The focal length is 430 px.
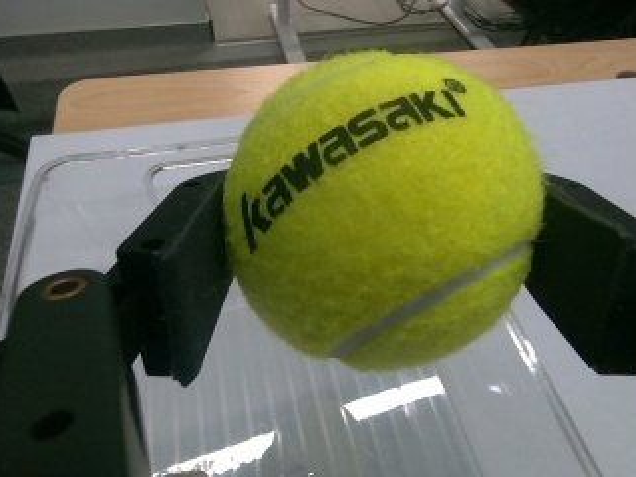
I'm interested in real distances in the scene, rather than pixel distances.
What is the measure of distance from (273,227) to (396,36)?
1966 millimetres

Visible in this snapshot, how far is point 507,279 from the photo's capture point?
2.66 inches

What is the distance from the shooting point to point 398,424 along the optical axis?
0.188 metres

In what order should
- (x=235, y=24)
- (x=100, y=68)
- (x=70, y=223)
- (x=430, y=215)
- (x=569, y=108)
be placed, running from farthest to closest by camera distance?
(x=235, y=24) → (x=100, y=68) → (x=569, y=108) → (x=70, y=223) → (x=430, y=215)

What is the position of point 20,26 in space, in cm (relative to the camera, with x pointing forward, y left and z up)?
(154.9, 101.8, 72.8)

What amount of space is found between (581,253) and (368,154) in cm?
5.0

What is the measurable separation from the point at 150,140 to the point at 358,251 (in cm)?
28.2

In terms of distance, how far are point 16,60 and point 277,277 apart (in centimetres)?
185.5

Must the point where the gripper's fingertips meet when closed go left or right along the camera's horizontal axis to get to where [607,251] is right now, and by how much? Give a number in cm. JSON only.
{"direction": "right", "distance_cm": 4.0}

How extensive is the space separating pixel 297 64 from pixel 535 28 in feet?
6.066

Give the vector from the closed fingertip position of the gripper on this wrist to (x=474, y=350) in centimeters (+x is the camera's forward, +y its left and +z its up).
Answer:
(10.6, -6.7, -6.1)

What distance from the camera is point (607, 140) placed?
32.5cm

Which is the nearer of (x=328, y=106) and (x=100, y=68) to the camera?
(x=328, y=106)

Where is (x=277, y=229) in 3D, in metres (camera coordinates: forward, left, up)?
(0.066, 0.006, 0.001)

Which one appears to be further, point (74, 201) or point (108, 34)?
point (108, 34)

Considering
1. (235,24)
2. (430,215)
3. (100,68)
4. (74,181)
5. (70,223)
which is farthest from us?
(235,24)

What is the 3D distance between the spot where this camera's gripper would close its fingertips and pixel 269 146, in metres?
0.044

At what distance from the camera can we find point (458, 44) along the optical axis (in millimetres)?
1795

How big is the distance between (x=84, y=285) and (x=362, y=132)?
54 millimetres

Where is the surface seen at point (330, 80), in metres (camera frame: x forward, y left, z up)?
(0.068, -0.002, 0.025)

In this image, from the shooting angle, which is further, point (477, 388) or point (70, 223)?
point (70, 223)

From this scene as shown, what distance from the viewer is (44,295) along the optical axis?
73 mm

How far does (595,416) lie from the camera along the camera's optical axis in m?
0.196

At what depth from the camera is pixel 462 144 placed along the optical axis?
61 millimetres

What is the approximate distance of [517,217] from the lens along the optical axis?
65 mm

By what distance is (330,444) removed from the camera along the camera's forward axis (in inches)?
7.17

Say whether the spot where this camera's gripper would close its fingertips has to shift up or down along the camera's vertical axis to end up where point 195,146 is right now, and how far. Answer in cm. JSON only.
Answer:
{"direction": "up", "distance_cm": 3.6}
